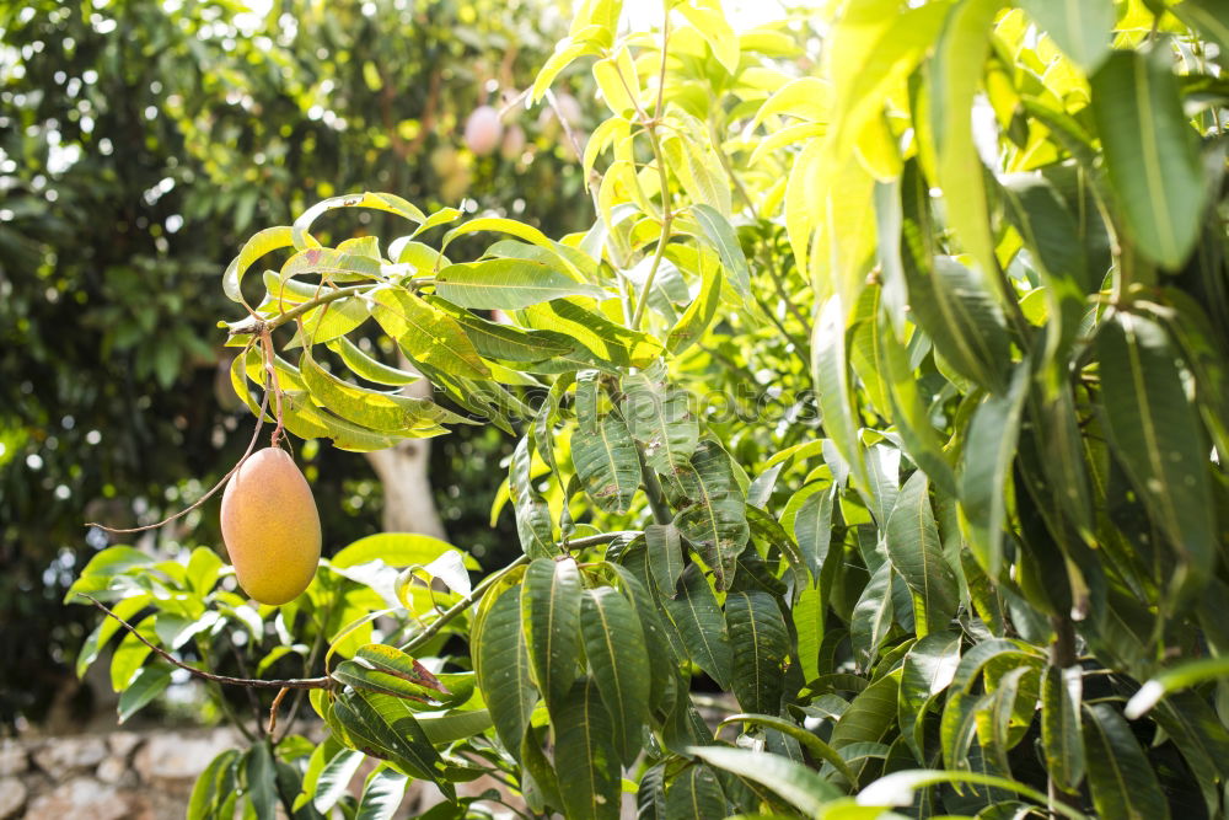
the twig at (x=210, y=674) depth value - 1164 millimeters
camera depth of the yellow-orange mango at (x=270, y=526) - 1096 millimeters
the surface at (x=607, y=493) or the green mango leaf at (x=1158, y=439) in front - the green mango leaf at (x=1158, y=439)
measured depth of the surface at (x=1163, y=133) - 741 millimeters
